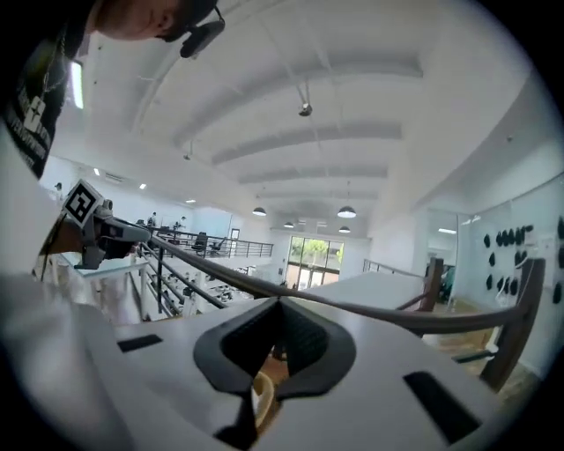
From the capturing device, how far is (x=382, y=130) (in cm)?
202.4

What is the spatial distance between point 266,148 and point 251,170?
1.703m

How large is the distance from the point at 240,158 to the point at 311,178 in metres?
2.459

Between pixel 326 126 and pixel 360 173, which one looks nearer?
pixel 326 126

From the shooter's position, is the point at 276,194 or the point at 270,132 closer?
the point at 270,132

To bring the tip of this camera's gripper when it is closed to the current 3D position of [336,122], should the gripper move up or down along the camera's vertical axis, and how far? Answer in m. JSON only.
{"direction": "up", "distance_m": 2.229}

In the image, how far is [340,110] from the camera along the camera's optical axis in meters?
1.889

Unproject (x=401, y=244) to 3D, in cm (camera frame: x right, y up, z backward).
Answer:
(278.8, -38.4, -250.8)

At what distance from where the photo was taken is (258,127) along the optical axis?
265.0cm

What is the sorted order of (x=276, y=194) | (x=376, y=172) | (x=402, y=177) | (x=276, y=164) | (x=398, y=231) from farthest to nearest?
(x=276, y=194) > (x=276, y=164) > (x=376, y=172) > (x=398, y=231) > (x=402, y=177)

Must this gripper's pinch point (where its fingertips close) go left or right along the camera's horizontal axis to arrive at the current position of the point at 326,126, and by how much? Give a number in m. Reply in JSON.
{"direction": "right", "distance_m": 0.948}

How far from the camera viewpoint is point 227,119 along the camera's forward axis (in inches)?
93.49

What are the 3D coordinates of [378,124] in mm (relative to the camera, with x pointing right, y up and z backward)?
(1924, 2083, -1925)

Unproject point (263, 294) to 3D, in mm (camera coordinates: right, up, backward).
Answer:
(-81, -289, -540)

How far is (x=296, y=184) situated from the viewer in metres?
5.142

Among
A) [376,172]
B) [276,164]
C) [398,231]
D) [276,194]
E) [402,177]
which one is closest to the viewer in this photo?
[402,177]

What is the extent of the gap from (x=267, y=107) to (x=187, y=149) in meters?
2.949

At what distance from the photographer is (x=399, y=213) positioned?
260.9 centimetres

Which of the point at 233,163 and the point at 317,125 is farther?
the point at 233,163

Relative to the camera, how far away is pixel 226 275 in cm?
65.8

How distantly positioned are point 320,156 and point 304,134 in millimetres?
870

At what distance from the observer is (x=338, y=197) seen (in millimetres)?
5074

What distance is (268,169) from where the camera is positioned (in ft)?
14.959

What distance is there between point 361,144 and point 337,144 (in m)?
0.566

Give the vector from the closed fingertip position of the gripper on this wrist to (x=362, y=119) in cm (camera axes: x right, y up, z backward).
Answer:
(156.9, 218.4, -183.2)

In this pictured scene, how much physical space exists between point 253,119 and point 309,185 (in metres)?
3.194

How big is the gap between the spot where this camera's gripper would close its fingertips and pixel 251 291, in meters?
0.537
